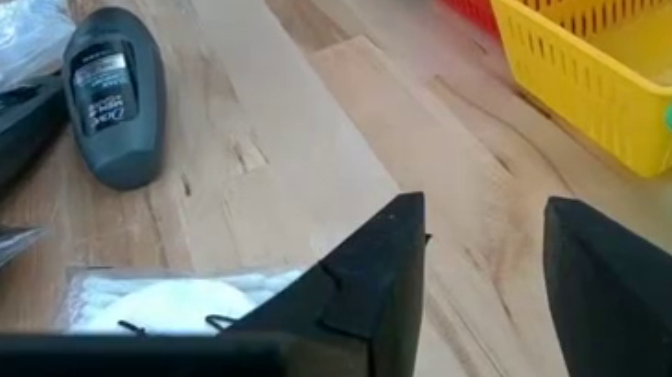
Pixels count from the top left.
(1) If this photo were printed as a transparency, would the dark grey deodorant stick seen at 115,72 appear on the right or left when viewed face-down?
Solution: right
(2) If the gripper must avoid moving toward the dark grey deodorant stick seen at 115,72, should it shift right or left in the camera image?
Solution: right
